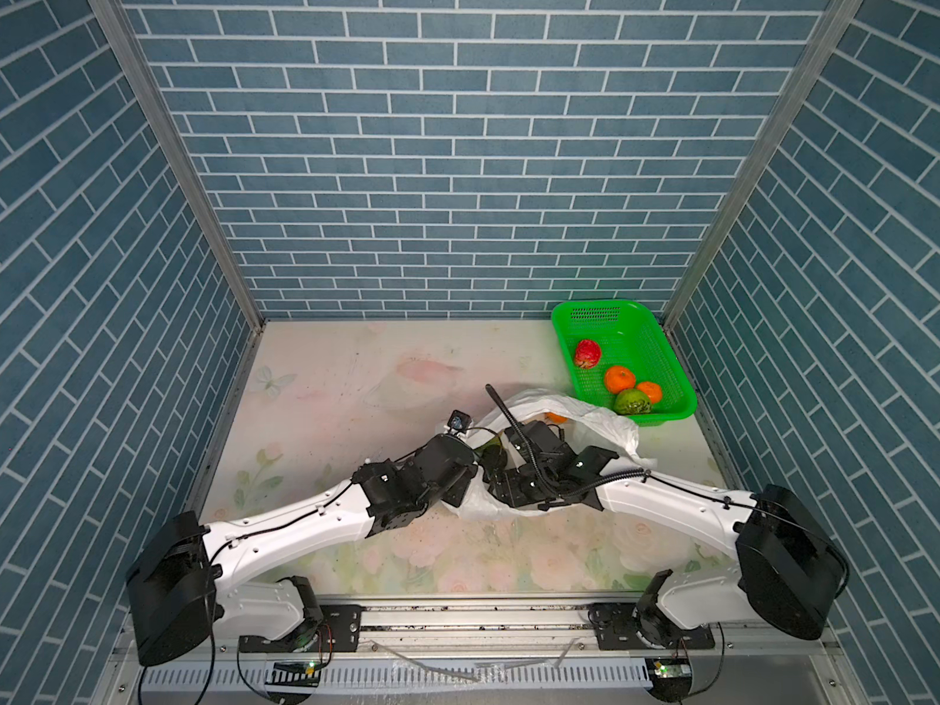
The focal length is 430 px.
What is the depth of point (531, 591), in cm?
80.2
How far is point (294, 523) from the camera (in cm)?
47.7
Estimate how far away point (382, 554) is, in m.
0.840
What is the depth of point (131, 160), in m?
0.800
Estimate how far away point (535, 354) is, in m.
1.191
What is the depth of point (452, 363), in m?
1.157
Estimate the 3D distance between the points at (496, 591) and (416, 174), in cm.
85.8
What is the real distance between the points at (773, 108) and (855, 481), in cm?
70.5
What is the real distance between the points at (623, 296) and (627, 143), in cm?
43.7
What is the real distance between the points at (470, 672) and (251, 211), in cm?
104.7
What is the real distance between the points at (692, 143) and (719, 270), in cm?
33.1
